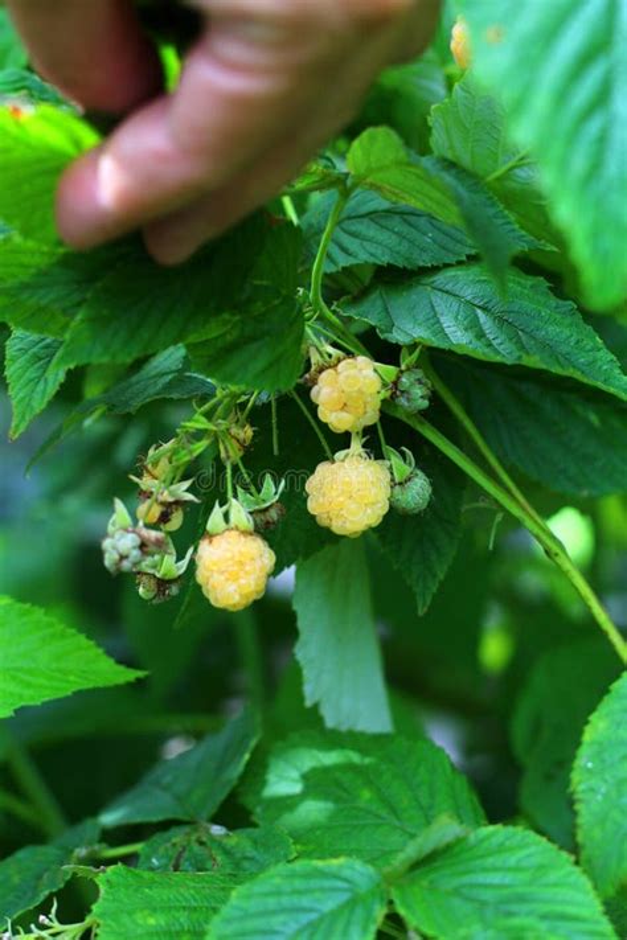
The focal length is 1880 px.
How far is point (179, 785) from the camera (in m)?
0.54
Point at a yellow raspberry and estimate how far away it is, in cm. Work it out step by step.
Pixel: (233, 569)
Edges: (217, 606), (249, 532)
Span in the image = √((249 − 217)² + (606 − 532)²) = 81 px
Real span ≈ 1.7 cm
Distance = focal length × real span ÷ span in the image = 1880 × 1.7 ÷ 81 = 39.5 cm
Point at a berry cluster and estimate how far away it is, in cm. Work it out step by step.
Pixel: (259, 510)
Edges: (109, 569), (429, 397)
Span in the image = √((429 − 109)² + (569 − 397)²) = 363 px
Real span ≈ 8.0 cm
Distance = focal length × real span ÷ span in the image = 1880 × 8.0 ÷ 363 = 41.4 cm
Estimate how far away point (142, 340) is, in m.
0.38
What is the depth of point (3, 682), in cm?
46.0
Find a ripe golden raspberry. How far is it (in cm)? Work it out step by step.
Pixel: (349, 495)
Edges: (308, 509), (389, 477)
Span in the image = √((389 − 308)² + (509 − 477)²) = 87 px
Real span ≈ 1.9 cm
Distance = focal length × real span ÷ span in the image = 1880 × 1.9 ÷ 87 = 41.1 cm
